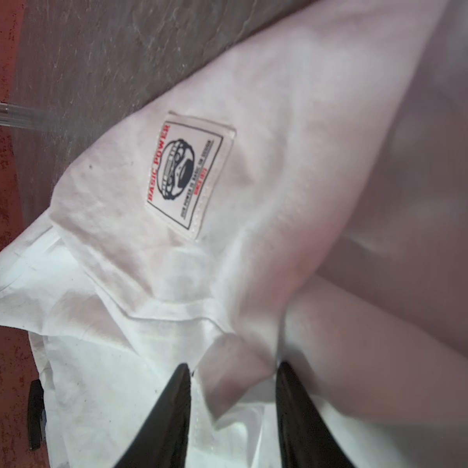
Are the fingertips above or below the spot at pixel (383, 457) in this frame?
In the frame, the fingertips are above the spot at pixel (383, 457).
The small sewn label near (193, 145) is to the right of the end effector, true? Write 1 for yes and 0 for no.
0
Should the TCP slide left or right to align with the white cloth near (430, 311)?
Right, that's it.
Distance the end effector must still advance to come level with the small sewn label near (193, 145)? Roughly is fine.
I'd say 5 cm.
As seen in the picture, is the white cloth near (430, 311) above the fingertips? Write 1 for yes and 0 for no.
1.
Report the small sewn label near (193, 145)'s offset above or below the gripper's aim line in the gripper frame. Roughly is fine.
You'd move 7 cm up.
